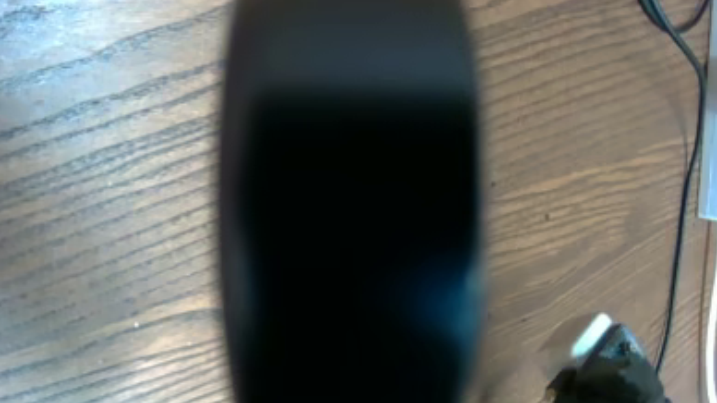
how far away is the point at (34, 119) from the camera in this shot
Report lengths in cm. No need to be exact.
20 centimetres.
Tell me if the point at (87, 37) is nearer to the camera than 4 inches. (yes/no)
No.
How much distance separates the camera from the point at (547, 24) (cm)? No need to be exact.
38 centimetres.
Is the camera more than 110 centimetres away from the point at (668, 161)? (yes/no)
No.
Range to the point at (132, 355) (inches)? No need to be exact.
9 inches.
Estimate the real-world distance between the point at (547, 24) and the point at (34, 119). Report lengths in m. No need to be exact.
0.30 metres.
